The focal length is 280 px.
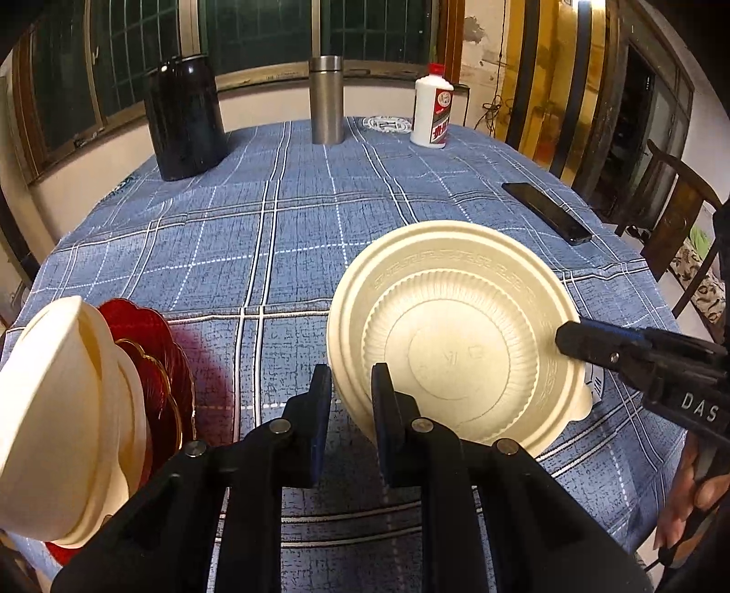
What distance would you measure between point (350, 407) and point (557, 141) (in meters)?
1.63

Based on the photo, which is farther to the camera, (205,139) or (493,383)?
(205,139)

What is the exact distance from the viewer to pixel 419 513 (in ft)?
0.39

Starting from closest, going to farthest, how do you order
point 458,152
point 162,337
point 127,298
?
point 162,337
point 127,298
point 458,152

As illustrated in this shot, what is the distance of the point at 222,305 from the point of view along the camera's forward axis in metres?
0.22

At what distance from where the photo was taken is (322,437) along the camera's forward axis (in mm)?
80

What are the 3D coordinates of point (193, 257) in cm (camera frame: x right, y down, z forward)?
(-16.6, -4.5, 26.2)

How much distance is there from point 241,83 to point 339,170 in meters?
1.19

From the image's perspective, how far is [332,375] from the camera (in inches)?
4.76

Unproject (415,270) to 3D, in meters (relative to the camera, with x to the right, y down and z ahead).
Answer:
(0.040, -0.018, 0.171)

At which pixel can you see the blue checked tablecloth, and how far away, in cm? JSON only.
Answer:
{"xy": [297, 219], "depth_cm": 29.6}

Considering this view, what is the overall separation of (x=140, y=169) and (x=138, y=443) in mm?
677

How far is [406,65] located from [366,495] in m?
1.67

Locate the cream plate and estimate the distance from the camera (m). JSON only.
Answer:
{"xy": [461, 347], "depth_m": 0.165}

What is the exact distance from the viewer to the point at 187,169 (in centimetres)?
41.0

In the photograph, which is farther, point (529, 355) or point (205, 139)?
point (205, 139)

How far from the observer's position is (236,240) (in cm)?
27.6

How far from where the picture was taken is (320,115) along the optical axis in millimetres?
454

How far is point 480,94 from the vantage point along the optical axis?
3.650ft
